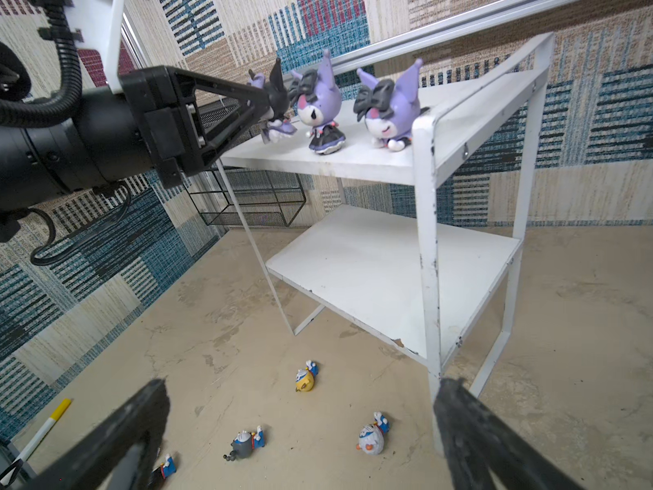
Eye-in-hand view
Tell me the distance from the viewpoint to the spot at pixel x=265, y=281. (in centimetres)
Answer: 68.7 centimetres
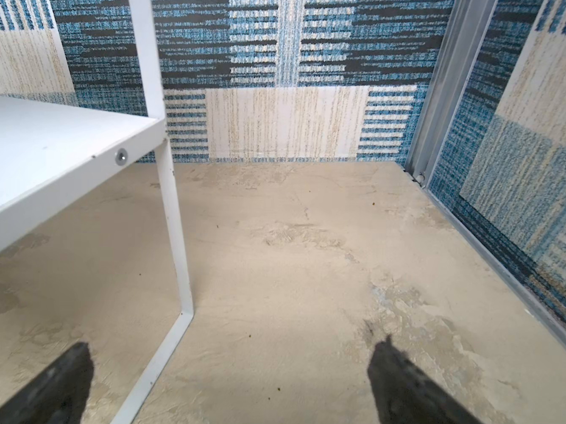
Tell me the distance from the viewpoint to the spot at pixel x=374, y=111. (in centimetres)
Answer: 48.4 centimetres
